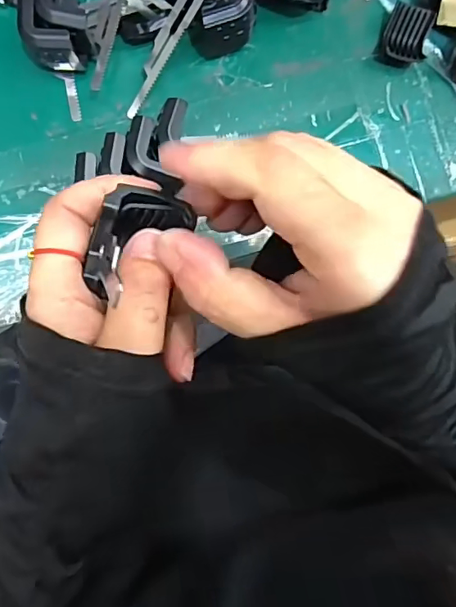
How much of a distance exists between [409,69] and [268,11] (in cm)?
9.9

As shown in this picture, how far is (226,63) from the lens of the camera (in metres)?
0.31

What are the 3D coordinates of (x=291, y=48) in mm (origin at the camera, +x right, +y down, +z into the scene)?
(40, -162, 312)

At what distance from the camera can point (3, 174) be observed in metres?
0.28

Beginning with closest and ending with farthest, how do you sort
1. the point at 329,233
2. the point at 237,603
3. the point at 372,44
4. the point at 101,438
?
the point at 329,233 → the point at 101,438 → the point at 237,603 → the point at 372,44

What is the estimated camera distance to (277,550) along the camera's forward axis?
0.783ft

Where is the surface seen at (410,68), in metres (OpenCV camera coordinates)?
(0.117, -0.153, 0.328)

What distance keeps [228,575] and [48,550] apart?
3.30 inches

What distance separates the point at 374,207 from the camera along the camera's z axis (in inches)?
6.27

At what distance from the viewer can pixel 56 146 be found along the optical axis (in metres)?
0.29

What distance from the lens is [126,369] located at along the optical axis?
0.17 meters

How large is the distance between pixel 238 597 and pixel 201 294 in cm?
13.0

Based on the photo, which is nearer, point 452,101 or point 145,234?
point 145,234

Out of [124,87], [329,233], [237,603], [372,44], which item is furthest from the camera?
[372,44]

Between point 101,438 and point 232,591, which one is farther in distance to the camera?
point 232,591

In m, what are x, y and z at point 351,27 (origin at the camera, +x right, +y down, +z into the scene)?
(0.080, -0.179, 0.321)

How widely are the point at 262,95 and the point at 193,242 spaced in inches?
6.96

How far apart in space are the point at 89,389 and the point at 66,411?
0.01 m

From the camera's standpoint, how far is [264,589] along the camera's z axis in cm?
22.2

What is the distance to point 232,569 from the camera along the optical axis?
0.766 ft

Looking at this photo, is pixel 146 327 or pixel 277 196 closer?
pixel 277 196

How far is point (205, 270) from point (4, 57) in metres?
0.21

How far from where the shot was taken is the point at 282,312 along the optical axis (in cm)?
17.9
